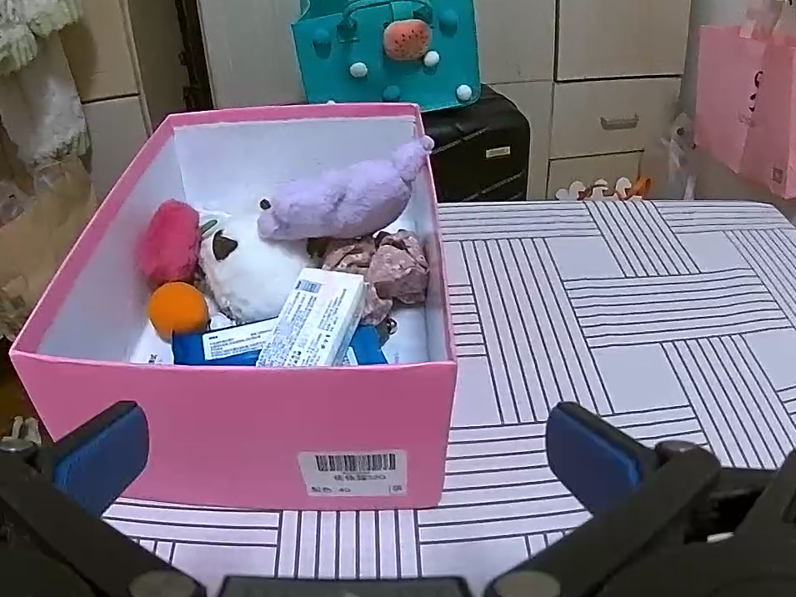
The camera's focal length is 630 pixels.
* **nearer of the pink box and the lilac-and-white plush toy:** pink box
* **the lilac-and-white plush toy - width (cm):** 4.6
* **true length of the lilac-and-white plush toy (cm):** 10.4
